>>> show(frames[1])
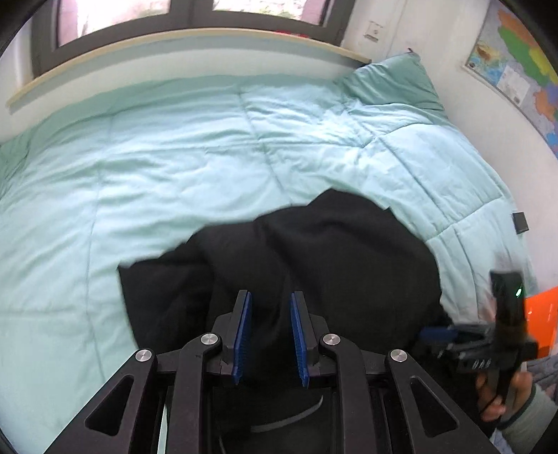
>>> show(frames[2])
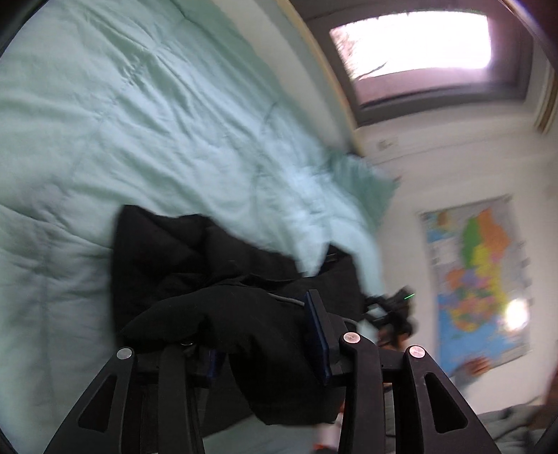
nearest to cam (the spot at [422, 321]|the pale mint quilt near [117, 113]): pale mint quilt near [117, 113]
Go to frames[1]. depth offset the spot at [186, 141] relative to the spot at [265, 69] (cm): -18.5
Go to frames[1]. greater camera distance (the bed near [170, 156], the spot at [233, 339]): bed near [170, 156]
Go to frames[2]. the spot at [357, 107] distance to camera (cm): 88.0
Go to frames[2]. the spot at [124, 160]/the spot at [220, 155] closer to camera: spot at [124, 160]
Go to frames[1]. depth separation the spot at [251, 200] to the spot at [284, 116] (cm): 15.9
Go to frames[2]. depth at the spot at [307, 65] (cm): 61.7
